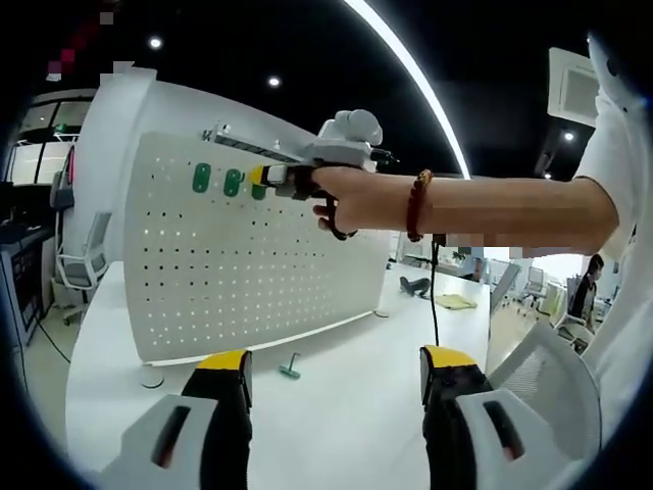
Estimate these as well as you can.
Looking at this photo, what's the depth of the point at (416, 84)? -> approximately 1551 millimeters
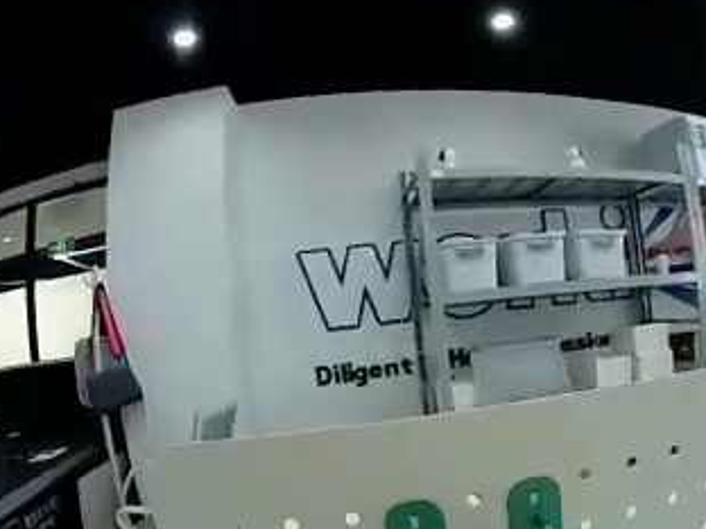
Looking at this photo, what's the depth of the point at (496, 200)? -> approximately 2582 millimeters
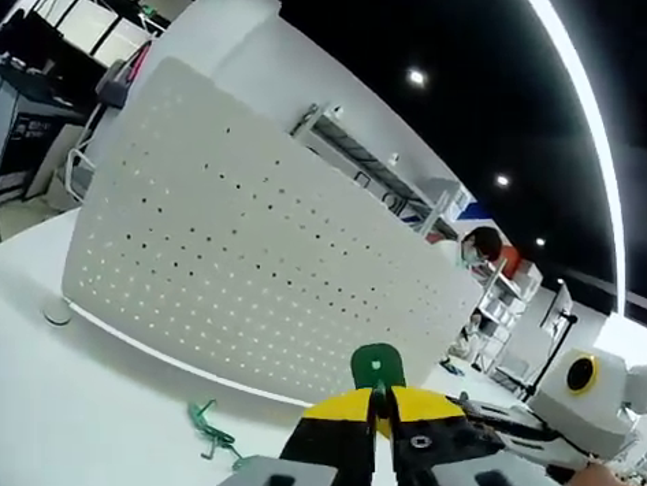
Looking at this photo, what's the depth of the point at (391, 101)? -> approximately 2928 millimeters
